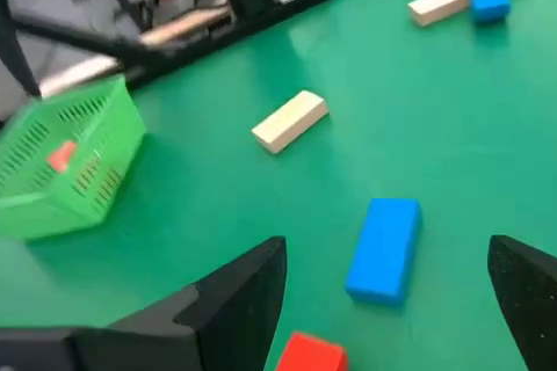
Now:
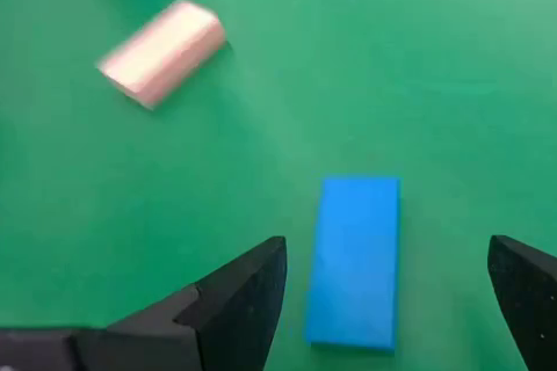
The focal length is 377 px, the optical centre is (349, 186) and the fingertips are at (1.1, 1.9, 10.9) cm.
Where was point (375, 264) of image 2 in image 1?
[392, 251]
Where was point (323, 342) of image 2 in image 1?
[353, 289]
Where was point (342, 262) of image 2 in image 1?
[372, 250]
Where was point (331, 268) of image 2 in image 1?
[363, 252]
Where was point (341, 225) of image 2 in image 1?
[375, 228]
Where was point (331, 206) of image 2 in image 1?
[370, 217]
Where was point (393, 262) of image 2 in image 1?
[404, 251]
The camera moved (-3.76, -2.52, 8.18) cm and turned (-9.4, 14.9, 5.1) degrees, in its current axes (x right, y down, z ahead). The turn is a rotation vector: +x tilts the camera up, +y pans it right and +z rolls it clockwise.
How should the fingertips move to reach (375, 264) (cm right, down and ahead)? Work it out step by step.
Same point in image 1: (392, 251)
Lens distortion: small
Without the rotation = (392, 251) rotated by (9.4, -14.9, -5.1) degrees = (296, 189)
Parallax in x = 296 - 375 = -79 px
Pixels from centre = 296 - 349 = -53 px
Depth = (focal length * move right - pixels from centre * move ahead) / parallax = (377 * (-3.76) - (-53) * 8.18) / (-79) = (-1417.52 - (-433.54)) / (-79) = -983.98 / (-79) = 12.5 cm
Right of the camera = (x - centre x) * depth / focal length = (375 - 349) * 12.5 / 377 = 0.9 cm
Down from the camera = (y - centre y) * depth / focal length = (264 - 186) * 12.5 / 377 = 2.6 cm
From the fingertips = (right, down, depth) - fingertips = (0.9, 2.6, 12.5) - (1.1, 1.9, 10.9) = (-0.2, 0.7, 1.6) cm
Between the fingers? maybe
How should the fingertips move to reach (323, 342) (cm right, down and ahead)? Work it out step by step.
Same point in image 1: (353, 289)
Lens distortion: small
Without the rotation = (353, 289) rotated by (9.4, -14.9, -5.1) degrees = (261, 230)
Parallax in y = 230 - 342 = -112 px
Pixels from centre = 230 - 186 = 44 px
Depth = (focal length * move down - pixels from centre * move ahead) / parallax = (377 * (-2.52) - 44 * 8.18) / (-112) = (-950.04 - 359.92) / (-112) = -1309.96 / (-112) = 11.7 cm
Right of the camera = (x - centre x) * depth / focal length = (323 - 349) * 11.7 / 377 = -0.8 cm
Down from the camera = (y - centre y) * depth / focal length = (342 - 186) * 11.7 / 377 = 4.8 cm
From the fingertips = (right, down, depth) - fingertips = (-0.8, 4.8, 11.7) - (1.1, 1.9, 10.9) = (-1.9, 2.9, 0.8) cm
Between the fingers? no
